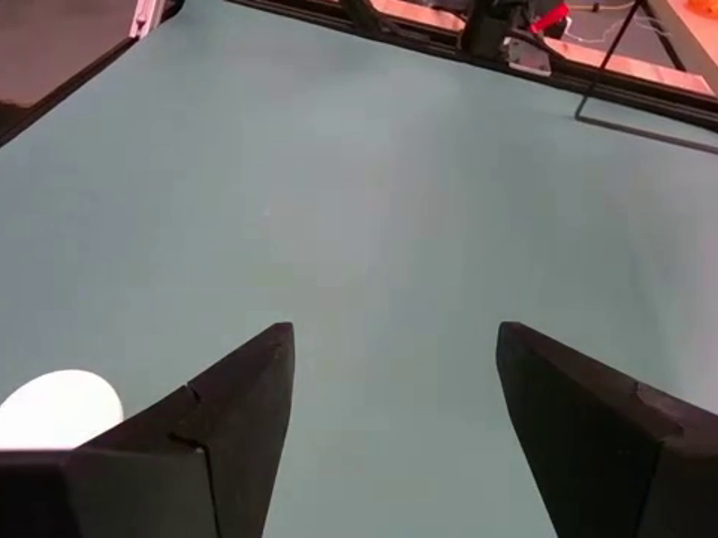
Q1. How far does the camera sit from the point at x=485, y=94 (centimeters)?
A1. 56.4

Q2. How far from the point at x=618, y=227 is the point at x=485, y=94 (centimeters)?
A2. 23.0

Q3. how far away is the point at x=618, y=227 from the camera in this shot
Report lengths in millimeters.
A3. 429

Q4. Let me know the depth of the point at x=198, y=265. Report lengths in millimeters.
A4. 333

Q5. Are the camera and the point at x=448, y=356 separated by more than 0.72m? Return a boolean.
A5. False

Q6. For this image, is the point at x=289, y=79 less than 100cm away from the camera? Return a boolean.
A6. True

